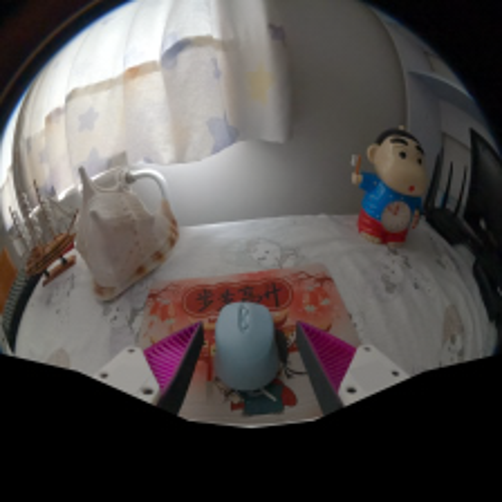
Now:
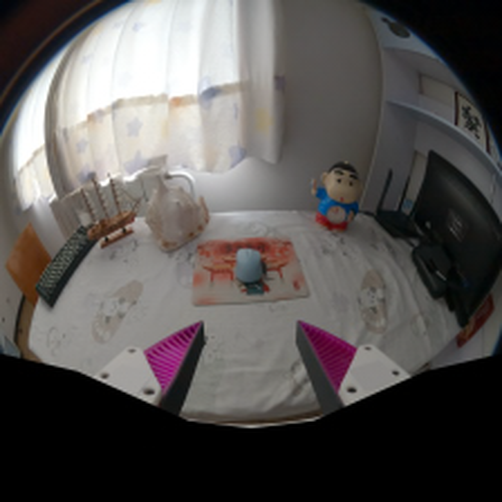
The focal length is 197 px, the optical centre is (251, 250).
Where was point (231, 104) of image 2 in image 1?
[208, 58]
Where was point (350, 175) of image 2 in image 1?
[416, 147]
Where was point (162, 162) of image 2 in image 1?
[123, 160]
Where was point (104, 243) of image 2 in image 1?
[45, 278]
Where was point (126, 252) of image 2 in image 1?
[61, 296]
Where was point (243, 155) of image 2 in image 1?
[233, 137]
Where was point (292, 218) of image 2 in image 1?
[322, 227]
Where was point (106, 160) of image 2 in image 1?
[62, 166]
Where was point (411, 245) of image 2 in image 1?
[466, 253]
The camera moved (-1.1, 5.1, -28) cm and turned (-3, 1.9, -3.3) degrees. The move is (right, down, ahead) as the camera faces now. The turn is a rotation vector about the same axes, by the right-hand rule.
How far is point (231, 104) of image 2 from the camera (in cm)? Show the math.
Same point in image 1: (208, 58)
Lens distortion: too large to triangulate
Estimated depth: about 49.9 cm
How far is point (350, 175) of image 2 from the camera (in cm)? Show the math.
Same point in image 1: (416, 147)
Lens distortion: too large to triangulate
Estimated depth: about 46.6 cm
